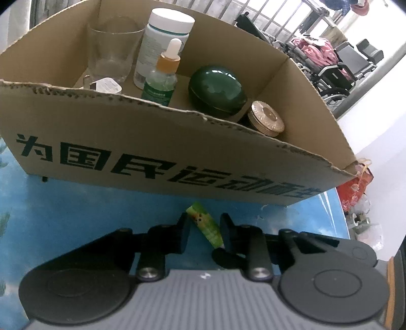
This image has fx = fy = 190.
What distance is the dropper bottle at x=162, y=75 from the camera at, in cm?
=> I'd say 16.3 cm.
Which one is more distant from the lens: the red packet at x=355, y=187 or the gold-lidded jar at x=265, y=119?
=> That would be the red packet.
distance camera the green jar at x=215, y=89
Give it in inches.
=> Maybe 8.8 in.
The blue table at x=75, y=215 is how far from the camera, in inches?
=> Around 5.3 in.
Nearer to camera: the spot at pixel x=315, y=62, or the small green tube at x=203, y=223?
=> The small green tube at x=203, y=223, by the look of it.
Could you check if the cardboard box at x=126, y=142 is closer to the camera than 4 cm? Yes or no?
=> no
